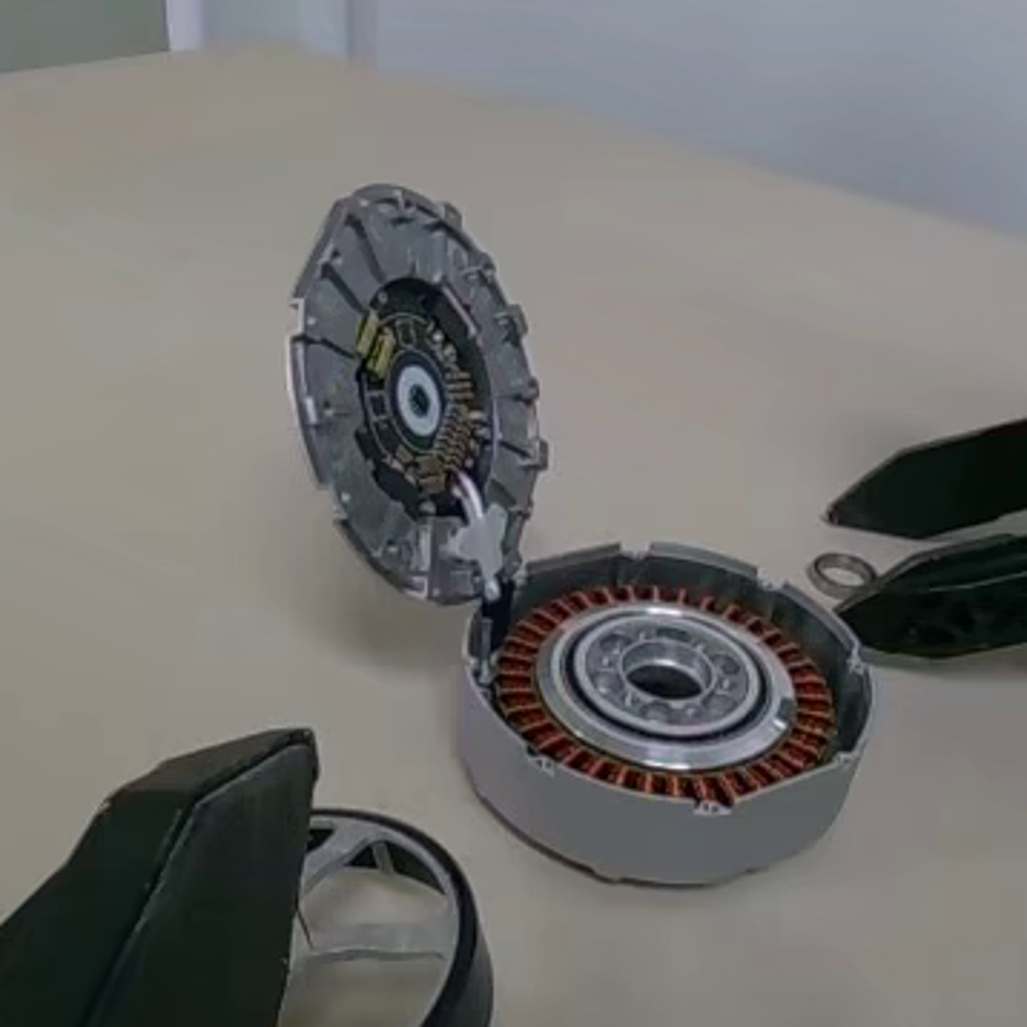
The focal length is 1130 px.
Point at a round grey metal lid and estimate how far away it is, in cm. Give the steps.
Location: (411, 388)
Edge pixels: (370, 186), (460, 601)
Apparent span = √((460 − 370)² + (601 − 186)²) = 425 px
Physical span ≈ 8.6 cm
Depth = focal length × physical span ÷ apparent span = 1130 × 8.6 ÷ 425 = 22.9 cm
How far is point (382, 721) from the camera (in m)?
0.247
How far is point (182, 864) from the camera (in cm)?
7.3
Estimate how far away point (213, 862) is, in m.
0.078
